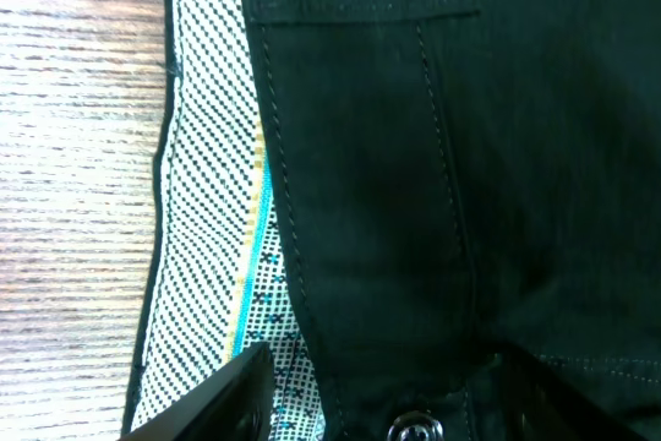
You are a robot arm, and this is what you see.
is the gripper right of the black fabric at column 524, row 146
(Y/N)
N
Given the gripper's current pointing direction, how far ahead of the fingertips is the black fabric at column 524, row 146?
I'd say 3.4 centimetres.
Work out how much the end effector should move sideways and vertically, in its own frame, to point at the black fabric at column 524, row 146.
Shift 3.7 centimetres to the right and 4.3 centimetres up.
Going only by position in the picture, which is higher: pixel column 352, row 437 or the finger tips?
The finger tips are higher in the picture.
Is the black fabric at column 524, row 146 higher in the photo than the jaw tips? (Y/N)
Y.
